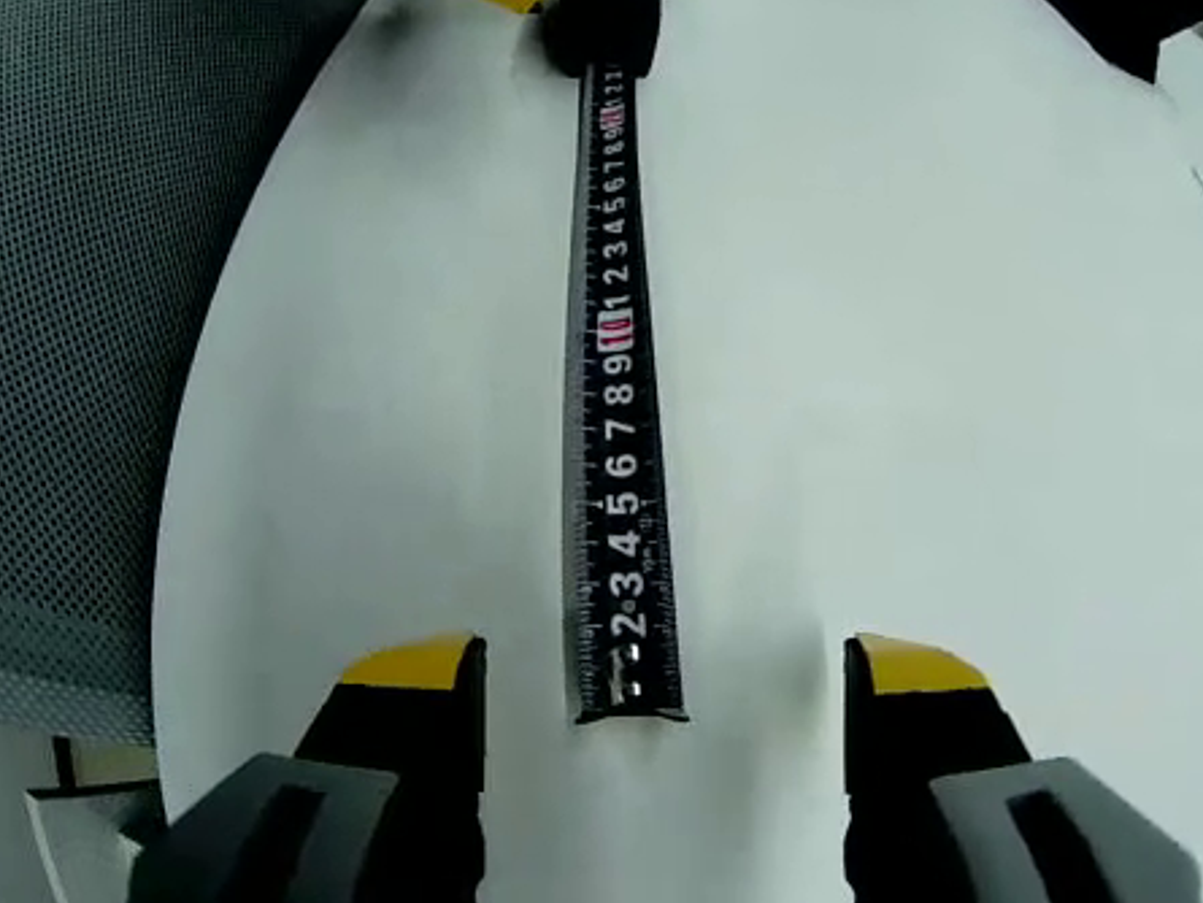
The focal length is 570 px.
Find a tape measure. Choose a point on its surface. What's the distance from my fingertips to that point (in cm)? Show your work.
Where the fingertips would meet: pixel (662, 635), depth ≈ 12.5 cm
Tape measure: pixel (620, 547), depth ≈ 13.1 cm
Forward = object depth - fingertip depth = 13.1 - 12.5 = 0.6 cm
Right of the fingertips ≈ -1.0 cm
Down from the fingertips ≈ -2.1 cm
Distance = √(forward² + right² + down²) = √(0.6² + (-1.0)² + (-2.1)²) = 2.4 cm
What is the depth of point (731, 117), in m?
0.225
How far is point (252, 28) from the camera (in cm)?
20.6
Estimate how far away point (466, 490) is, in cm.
15.4
